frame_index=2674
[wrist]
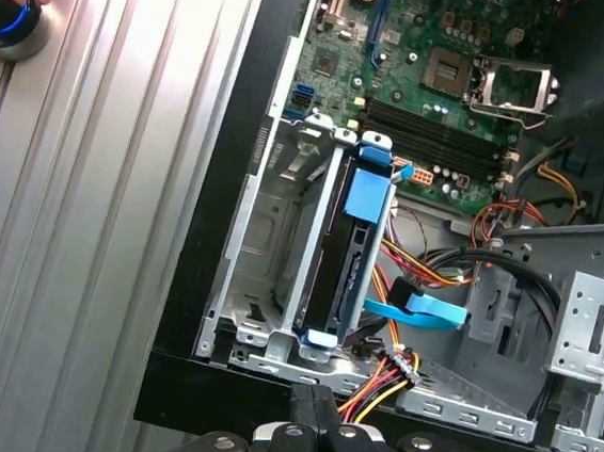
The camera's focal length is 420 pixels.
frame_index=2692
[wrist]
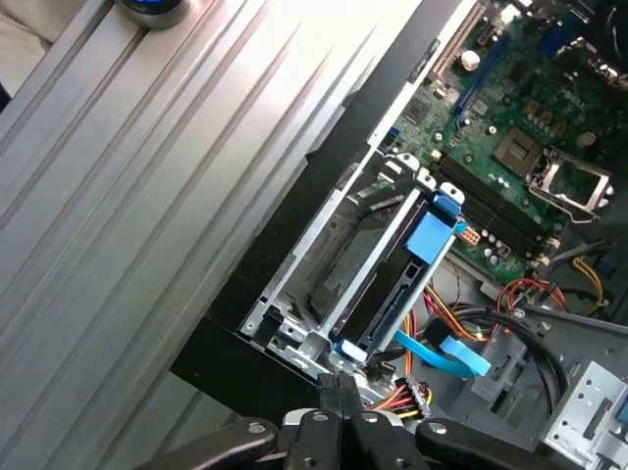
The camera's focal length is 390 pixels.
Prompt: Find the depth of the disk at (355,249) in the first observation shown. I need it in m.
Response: The estimated depth of the disk at (355,249) in the first observation shown from the camera is 0.237 metres.

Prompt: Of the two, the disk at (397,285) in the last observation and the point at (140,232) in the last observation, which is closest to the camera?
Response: Checking the disk at (397,285) in the last observation against the point at (140,232) in the last observation, the one with less depth is the disk at (397,285) in the last observation.

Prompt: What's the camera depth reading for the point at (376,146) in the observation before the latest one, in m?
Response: The point at (376,146) in the observation before the latest one has a depth from the camera of 0.236 metres.

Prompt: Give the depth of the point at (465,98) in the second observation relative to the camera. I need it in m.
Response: From the look of it, the point at (465,98) in the second observation is 0.378 metres from the camera.

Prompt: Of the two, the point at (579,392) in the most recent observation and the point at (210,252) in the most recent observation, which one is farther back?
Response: Comparing the point at (210,252) in the most recent observation and the point at (579,392) in the most recent observation, the more distant object is the point at (210,252) in the most recent observation.

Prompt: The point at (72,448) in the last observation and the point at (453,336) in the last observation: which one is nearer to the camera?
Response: Of the point at (72,448) in the last observation and the point at (453,336) in the last observation, the camera is closer to the point at (453,336) in the last observation.

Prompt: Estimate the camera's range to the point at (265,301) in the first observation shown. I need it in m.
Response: Looking through the camera, the point at (265,301) in the first observation shown is about 0.354 metres away.

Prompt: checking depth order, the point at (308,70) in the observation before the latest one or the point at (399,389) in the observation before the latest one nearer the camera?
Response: Between the point at (308,70) in the observation before the latest one and the point at (399,389) in the observation before the latest one, the lens is nearest to the point at (399,389) in the observation before the latest one.

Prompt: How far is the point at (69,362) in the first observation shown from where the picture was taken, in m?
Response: The depth at the point at (69,362) in the first observation shown is 0.355 metres.

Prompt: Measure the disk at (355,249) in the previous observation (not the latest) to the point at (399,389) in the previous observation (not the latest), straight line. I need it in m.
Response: The disk at (355,249) in the previous observation (not the latest) and the point at (399,389) in the previous observation (not the latest) sit about 0.078 metres from each other.

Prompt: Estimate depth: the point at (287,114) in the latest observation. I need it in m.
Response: Along the camera's viewing axis, the point at (287,114) in the latest observation is 0.387 metres out.

